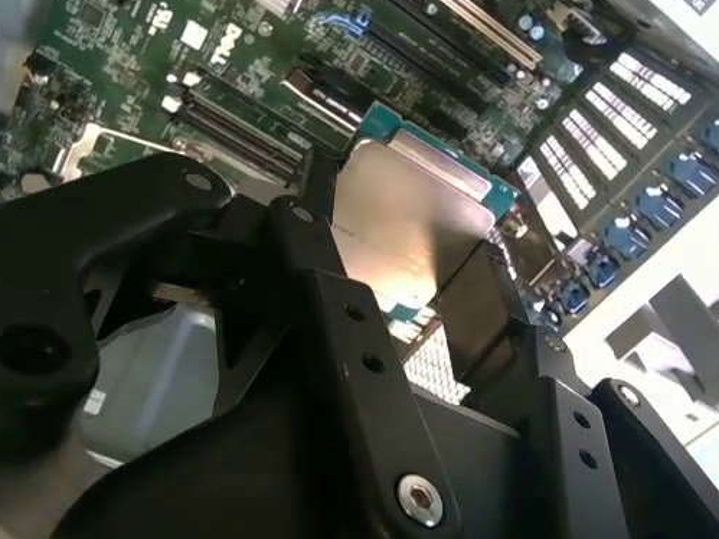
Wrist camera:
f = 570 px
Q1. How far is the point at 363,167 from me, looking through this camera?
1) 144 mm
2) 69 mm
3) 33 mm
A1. 1

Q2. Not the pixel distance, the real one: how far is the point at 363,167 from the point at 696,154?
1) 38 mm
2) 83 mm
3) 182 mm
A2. 3

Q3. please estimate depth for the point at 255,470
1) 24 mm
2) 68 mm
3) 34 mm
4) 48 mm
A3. 2

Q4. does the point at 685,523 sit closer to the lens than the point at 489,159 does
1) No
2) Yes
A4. 2

